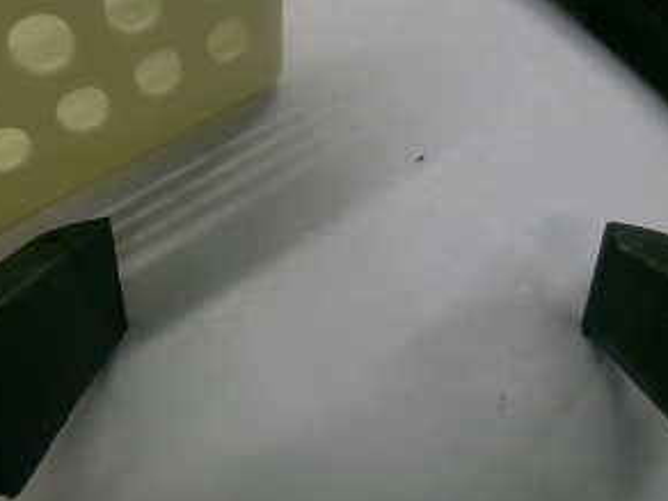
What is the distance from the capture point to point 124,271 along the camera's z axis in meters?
0.10

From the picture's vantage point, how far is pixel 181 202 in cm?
10.5

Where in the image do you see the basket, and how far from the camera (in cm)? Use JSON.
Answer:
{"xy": [10, 106], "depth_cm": 7.8}

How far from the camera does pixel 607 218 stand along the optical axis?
0.357 feet

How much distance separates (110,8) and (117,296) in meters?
0.05

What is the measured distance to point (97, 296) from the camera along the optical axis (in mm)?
78

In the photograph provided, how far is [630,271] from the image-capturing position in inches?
2.98

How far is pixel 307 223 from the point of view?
0.10 m

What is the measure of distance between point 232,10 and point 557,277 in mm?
82

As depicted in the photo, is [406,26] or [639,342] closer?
[639,342]

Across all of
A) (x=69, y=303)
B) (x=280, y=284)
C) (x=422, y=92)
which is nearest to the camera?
(x=69, y=303)

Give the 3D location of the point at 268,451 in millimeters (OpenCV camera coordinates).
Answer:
(-11, 35, 86)

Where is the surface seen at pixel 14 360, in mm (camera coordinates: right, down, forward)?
(-40, 14, 61)

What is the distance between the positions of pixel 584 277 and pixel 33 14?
107mm

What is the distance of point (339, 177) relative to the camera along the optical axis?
0.360ft

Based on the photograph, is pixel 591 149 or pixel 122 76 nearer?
pixel 122 76

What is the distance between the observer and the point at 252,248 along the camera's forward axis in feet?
0.33

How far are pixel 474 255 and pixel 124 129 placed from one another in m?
0.07
